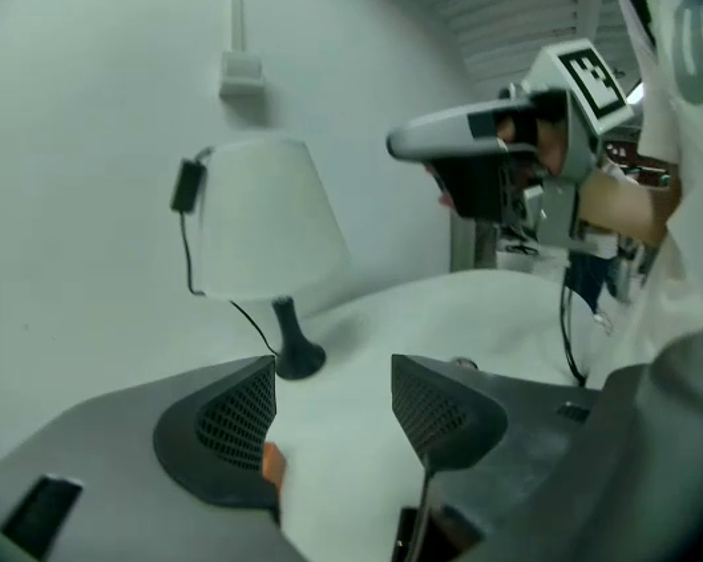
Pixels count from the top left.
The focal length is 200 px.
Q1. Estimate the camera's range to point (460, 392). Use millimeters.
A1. 56

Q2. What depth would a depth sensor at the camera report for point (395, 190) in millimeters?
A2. 659

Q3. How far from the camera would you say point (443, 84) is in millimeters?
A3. 849

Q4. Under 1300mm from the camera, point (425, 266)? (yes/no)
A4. yes

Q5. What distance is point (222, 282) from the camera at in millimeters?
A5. 205

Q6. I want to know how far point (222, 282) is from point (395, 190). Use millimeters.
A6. 634

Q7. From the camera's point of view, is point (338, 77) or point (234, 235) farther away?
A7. point (338, 77)

